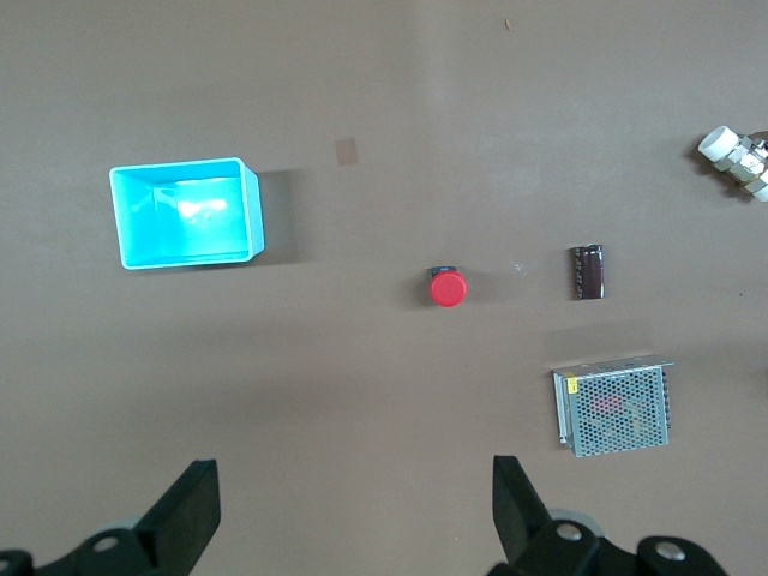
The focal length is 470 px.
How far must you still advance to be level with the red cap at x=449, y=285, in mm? Still 329 mm.
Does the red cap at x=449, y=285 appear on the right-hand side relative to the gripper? yes
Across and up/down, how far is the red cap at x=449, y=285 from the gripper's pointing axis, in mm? It's 74 mm right and 42 mm up in the gripper's frame.
